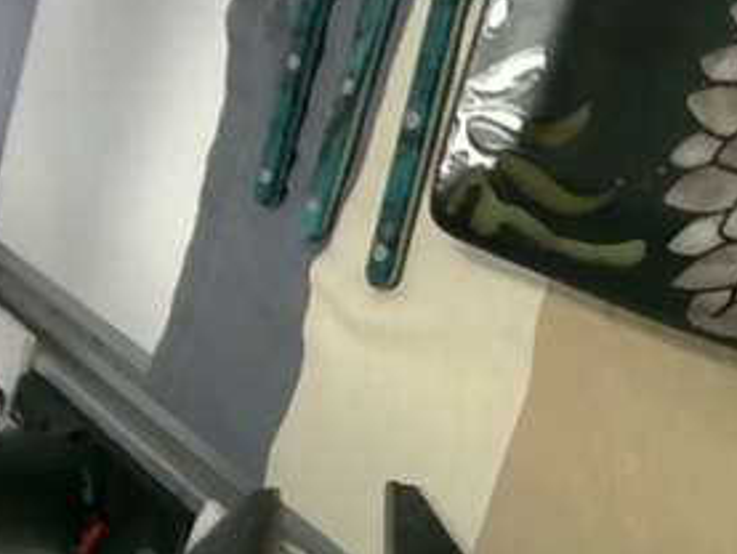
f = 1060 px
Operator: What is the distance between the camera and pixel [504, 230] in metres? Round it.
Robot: 0.31 metres
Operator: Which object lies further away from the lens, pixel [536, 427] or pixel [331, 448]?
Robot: pixel [331, 448]
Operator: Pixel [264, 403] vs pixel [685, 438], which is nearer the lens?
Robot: pixel [685, 438]
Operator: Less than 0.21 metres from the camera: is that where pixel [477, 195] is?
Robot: no
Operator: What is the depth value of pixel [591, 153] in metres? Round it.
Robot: 0.30 metres
